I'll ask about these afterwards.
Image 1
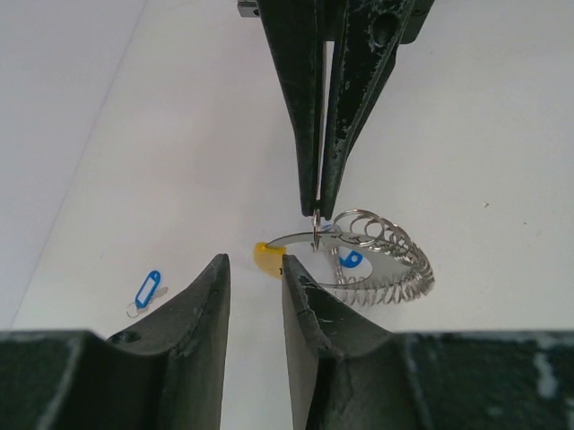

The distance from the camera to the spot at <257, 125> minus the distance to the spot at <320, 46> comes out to 12.6 inches.
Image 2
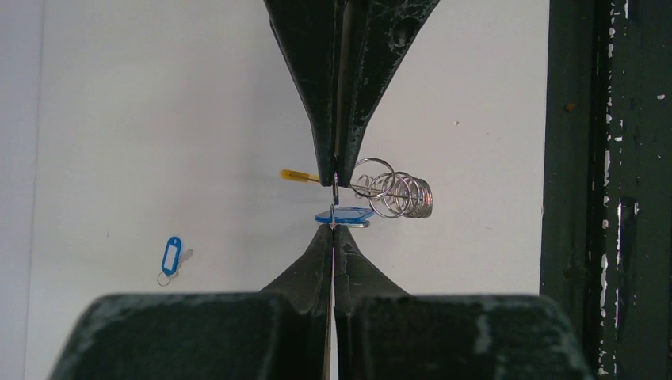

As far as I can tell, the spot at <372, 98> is 4.5 inches from the camera.
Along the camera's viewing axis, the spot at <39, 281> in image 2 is 20.6 inches out.
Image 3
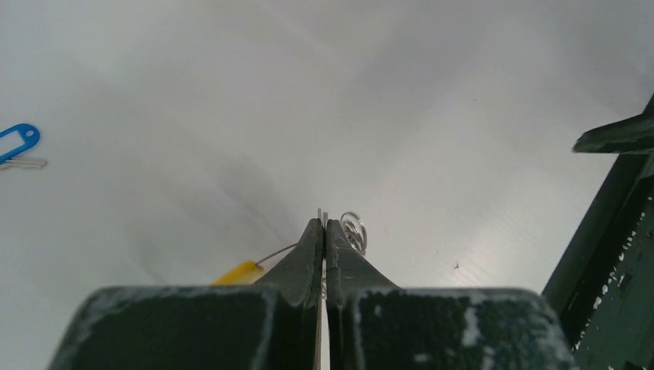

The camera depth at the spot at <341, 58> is 12.0 inches.
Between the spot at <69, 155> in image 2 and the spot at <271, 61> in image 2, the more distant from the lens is the spot at <69, 155> in image 2.
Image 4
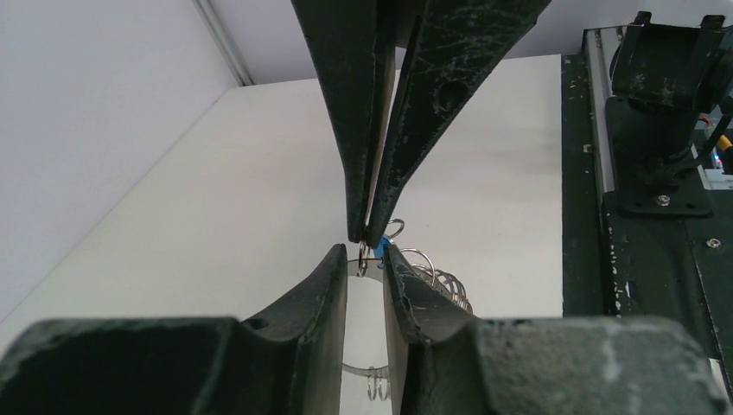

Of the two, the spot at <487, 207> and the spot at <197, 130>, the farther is the spot at <197, 130>.
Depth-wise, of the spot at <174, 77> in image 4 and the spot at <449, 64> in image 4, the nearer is the spot at <449, 64> in image 4.
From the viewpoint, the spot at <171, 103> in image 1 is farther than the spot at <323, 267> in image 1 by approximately 8.4 inches.
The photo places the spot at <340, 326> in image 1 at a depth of 3.2 inches.
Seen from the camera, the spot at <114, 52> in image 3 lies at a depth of 11.1 inches.
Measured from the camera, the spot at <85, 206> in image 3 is 9.7 inches away.
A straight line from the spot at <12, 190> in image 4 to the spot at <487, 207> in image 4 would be 25.4 inches long.
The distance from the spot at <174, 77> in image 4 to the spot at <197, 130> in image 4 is 4.3 inches.
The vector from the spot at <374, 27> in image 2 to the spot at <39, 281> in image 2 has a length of 26.2 inches.
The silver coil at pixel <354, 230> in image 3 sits 10.4 inches from the camera.
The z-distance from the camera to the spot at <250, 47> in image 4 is 33.0 inches.
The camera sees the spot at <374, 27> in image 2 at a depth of 3.7 inches.
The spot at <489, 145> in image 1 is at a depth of 12.0 inches.
